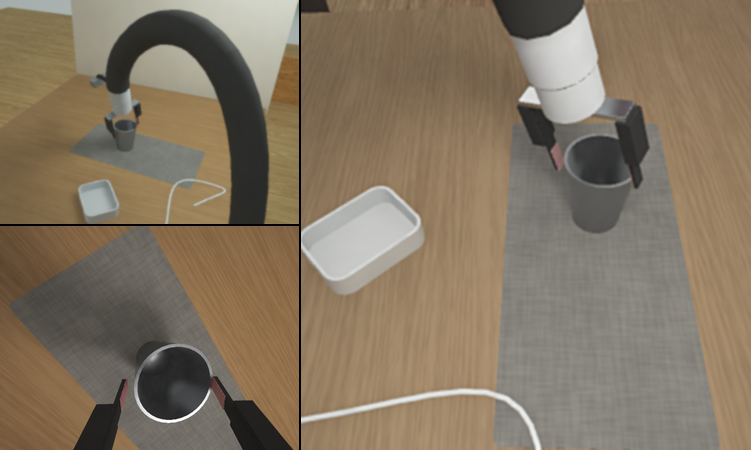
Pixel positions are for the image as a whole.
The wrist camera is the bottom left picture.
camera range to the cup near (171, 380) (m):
0.215
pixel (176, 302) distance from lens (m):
0.234
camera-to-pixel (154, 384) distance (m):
0.214
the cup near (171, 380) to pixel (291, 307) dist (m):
0.264
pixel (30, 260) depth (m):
0.192
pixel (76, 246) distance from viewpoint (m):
0.199
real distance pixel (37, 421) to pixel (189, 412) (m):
0.206
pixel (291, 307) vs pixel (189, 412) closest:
pixel (189, 412)
